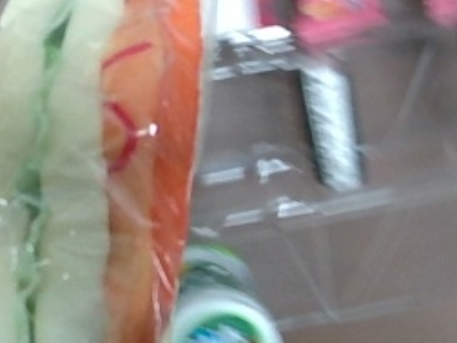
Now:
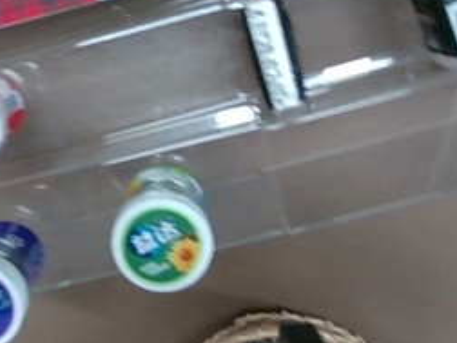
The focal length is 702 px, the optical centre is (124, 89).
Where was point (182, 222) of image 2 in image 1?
[243, 325]
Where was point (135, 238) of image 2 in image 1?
[190, 341]
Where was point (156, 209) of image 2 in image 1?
[217, 313]
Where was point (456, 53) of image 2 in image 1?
out of view
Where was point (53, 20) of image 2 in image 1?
hidden
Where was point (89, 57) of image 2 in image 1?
hidden
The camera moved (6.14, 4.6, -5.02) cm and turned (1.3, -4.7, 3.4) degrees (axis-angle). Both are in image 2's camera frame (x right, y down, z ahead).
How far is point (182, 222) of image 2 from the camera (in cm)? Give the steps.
In image 1: (243, 325)
Lens distortion: small
With the camera's turn undone = (243, 325) rotated by (-1.3, 4.7, -3.4) degrees = (319, 338)
Shift in x = 319 - 182 = 137 px
Pixels from centre = 319 - 124 = 195 px
Depth = (focal length * move right - pixels from centre * move ahead) / shift = (702 * 6.14 - 195 * (-5.02)) / 137 = (4310.28 - (-978.9)) / 137 = 5289.18 / 137 = 38.6 cm
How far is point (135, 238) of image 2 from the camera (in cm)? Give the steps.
In image 1: (190, 341)
Lens distortion: small
With the camera's turn undone = (190, 341) rotated by (-1.3, 4.7, -3.4) degrees = (265, 356)
Shift in x = 265 - 135 = 130 px
Pixels from centre = 265 - 124 = 141 px
Depth = (focal length * move right - pixels from centre * move ahead) / shift = (702 * 6.14 - 141 * (-5.02)) / 130 = (4310.28 - (-707.82)) / 130 = 5018.1 / 130 = 38.6 cm
